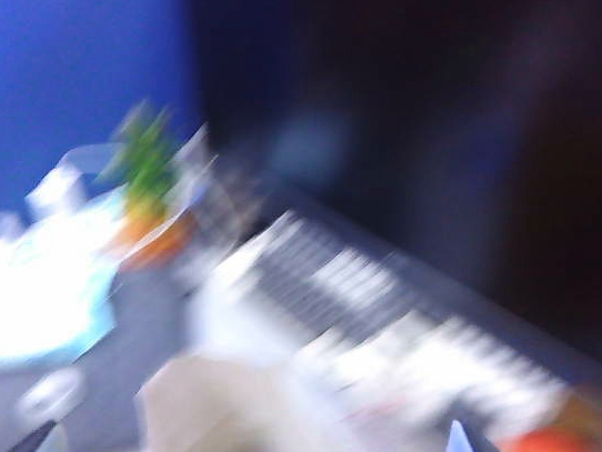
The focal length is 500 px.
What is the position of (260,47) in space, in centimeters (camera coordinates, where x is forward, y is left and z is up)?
(50.1, 4.0, 17.6)

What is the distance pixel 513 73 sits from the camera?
34.4 centimetres

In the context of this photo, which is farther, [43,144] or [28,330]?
[43,144]

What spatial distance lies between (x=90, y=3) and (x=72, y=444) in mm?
571

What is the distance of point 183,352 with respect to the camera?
625 millimetres

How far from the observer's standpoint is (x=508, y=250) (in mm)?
408

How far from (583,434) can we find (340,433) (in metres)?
0.243

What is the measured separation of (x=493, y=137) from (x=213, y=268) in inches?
19.18

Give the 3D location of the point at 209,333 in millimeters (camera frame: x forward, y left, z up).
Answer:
(682, 124, -145)

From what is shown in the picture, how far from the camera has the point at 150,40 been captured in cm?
80.4

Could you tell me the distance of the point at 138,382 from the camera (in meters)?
0.590

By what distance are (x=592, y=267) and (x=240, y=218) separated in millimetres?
505

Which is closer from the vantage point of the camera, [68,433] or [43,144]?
[68,433]

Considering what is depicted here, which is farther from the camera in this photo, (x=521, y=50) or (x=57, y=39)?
(x=57, y=39)

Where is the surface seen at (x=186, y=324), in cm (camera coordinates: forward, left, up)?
(66.3, 15.1, -13.0)

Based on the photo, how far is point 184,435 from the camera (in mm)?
317

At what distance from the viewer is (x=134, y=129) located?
26.22 inches

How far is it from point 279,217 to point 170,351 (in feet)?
0.902

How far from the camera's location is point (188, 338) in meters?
0.651

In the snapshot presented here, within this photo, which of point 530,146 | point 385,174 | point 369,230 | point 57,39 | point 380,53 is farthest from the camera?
point 57,39

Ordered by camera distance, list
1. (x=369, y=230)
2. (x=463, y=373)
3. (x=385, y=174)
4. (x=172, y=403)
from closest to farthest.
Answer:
(x=172, y=403) < (x=385, y=174) < (x=369, y=230) < (x=463, y=373)

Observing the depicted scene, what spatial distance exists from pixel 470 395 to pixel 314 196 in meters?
0.282

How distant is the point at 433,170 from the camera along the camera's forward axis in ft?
1.390
